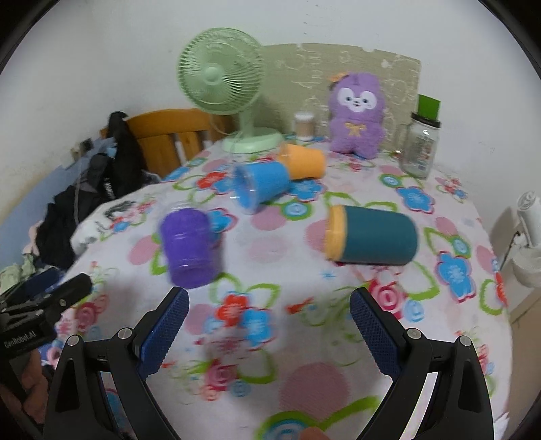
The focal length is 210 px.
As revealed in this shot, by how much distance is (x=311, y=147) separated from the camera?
49.9 centimetres

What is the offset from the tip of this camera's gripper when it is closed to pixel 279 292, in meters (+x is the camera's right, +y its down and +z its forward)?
(0.010, 0.029, 0.088)

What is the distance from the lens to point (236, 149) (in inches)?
19.68

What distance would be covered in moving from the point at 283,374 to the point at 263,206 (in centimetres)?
24.1

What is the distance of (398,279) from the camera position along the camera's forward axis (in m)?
0.209

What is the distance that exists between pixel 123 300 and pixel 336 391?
0.877ft

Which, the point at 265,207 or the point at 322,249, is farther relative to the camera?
the point at 265,207

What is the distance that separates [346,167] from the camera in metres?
0.407

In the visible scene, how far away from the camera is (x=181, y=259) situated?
193 millimetres

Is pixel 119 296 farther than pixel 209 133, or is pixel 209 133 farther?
pixel 209 133

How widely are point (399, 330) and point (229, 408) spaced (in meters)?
0.157

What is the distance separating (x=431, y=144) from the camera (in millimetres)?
310

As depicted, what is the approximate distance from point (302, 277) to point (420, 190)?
0.323 m

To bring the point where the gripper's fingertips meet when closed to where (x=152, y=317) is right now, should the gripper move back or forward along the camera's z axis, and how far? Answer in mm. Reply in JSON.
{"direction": "back", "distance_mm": 50}

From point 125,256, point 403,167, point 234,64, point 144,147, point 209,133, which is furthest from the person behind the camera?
point 144,147

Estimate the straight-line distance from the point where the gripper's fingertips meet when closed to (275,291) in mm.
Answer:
93

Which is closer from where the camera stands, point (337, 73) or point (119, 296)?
point (119, 296)

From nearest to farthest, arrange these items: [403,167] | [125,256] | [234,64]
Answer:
[125,256], [234,64], [403,167]

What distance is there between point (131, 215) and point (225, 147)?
1.004ft

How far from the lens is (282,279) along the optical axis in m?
0.229

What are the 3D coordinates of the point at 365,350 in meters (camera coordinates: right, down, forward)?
(0.091, 0.112, 0.159)

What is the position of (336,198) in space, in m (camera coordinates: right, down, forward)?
(0.111, -0.054, 0.328)

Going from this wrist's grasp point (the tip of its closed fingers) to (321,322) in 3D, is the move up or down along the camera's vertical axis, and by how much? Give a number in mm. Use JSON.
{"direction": "down", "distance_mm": 53}

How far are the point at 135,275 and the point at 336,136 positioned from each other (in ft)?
1.614

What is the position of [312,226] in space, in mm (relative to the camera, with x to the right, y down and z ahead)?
(61, -8, 286)

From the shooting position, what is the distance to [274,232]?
0.284 metres

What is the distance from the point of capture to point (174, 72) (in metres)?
0.544
